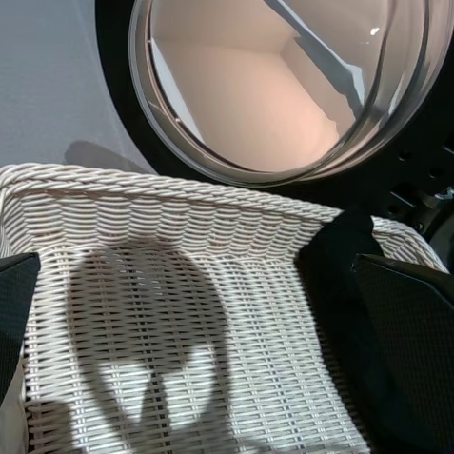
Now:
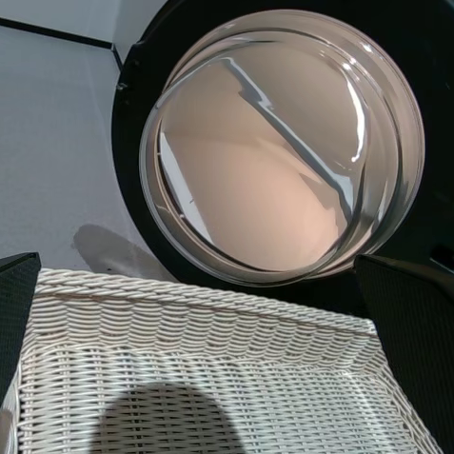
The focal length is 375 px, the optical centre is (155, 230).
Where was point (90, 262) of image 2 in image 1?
hidden
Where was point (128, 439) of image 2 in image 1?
[133, 332]
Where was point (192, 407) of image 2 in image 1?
[196, 303]
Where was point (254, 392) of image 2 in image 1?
[257, 288]
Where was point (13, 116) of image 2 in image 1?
out of view
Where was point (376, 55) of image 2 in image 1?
out of view
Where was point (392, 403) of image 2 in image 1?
hidden
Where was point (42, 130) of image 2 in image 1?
[21, 41]
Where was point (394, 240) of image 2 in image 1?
[406, 131]
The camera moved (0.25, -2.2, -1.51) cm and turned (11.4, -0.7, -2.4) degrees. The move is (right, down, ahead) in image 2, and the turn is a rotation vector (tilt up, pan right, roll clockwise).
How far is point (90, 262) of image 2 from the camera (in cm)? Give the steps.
Same point in image 1: hidden, so can't triangulate
Estimated depth ≈ 74.5 cm
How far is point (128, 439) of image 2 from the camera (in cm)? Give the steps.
Same point in image 1: (133, 332)
Lens distortion: small
Without the rotation = (133, 332) rotated by (-11.4, 0.7, 2.4) degrees = (130, 417)
Disparity in y = 417 − 439 = -22 px
Pixels from centre = 417 − 230 = 187 px
Depth = (focal length × move down − pixels from centre × move ahead) / disparity = (375 × (-2.2) − 187 × (-1.51)) / (-22) = (-825 − (-282.37)) / (-22) = -542.63 / (-22) = 24.7 cm
